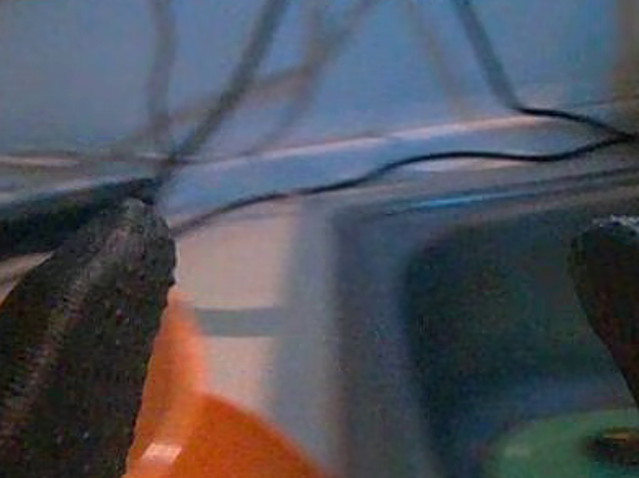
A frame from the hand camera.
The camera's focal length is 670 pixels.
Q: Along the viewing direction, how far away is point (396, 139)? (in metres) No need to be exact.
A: 0.55
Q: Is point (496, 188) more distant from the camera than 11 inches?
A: Yes.
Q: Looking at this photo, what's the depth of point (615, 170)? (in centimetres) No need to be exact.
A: 51
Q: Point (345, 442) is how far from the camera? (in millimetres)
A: 273
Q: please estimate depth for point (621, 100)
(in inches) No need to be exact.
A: 21
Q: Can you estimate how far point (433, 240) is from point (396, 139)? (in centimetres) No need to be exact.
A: 12
